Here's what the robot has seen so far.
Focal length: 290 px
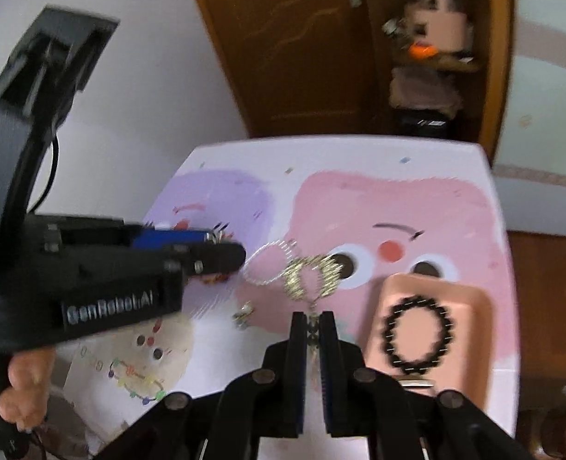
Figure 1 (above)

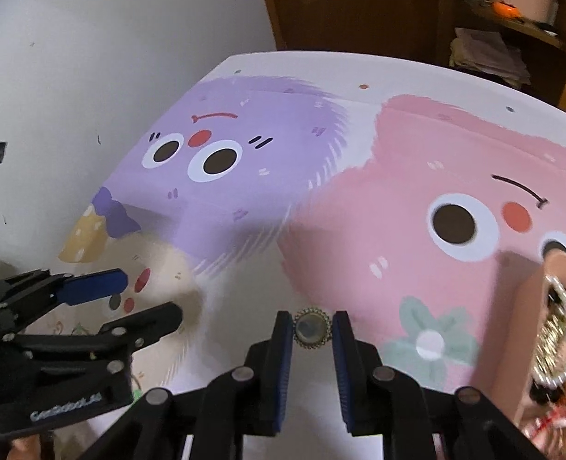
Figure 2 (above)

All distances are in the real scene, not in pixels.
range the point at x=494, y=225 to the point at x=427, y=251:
73 millimetres
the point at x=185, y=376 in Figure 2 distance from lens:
186 millimetres
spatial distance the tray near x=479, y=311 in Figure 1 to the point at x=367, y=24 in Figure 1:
1342 millimetres
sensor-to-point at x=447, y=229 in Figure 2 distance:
203 millimetres
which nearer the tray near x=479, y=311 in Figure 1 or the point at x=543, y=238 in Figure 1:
The tray near x=479, y=311 in Figure 1
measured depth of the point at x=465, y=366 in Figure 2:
145 millimetres
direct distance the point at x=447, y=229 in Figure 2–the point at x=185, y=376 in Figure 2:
238 millimetres
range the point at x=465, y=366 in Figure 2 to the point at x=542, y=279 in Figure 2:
79 millimetres
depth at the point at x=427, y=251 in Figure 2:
197 millimetres
